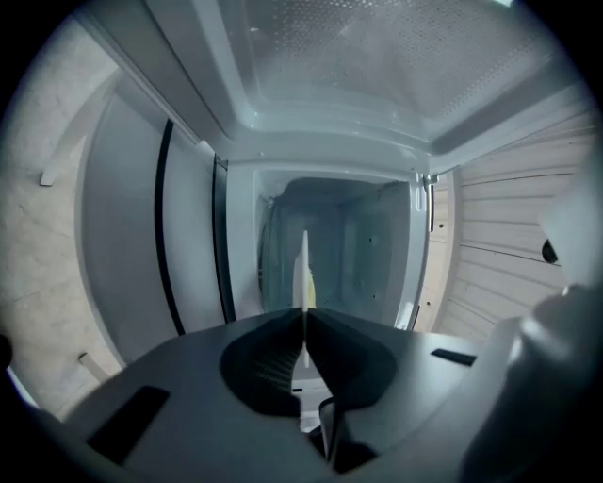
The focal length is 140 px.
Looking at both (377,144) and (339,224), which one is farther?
(339,224)

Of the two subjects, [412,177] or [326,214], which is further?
[326,214]

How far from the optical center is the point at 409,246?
0.140 meters

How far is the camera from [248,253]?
11.9 centimetres

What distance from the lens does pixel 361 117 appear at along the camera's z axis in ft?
0.219

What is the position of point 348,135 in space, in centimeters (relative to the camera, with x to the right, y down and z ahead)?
(3.2, -7.2, 8.3)

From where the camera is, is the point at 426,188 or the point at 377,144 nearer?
the point at 377,144

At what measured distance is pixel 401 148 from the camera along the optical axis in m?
0.090

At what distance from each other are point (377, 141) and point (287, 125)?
66 mm

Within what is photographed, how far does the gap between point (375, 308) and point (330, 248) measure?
0.620 ft

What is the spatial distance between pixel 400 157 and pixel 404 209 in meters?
0.066

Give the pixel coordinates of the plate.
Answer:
(305, 269)

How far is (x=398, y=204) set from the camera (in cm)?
15.6

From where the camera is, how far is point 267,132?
0.079 meters

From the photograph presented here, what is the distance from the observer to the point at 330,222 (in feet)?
1.198

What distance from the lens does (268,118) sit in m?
0.068

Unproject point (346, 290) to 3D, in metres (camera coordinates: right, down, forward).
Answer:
(0.121, 0.139, 0.371)

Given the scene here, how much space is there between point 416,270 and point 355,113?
168 mm
